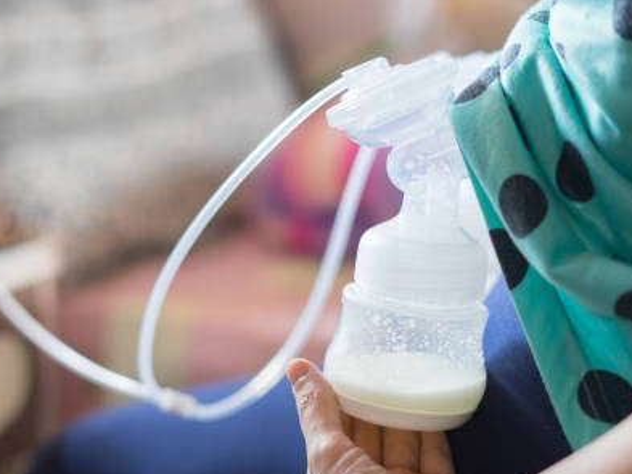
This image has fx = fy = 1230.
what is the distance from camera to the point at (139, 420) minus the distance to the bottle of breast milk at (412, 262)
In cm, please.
17.8 cm.
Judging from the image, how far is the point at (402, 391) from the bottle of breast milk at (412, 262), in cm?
5.2 cm.
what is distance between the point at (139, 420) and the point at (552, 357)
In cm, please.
27.7 cm.
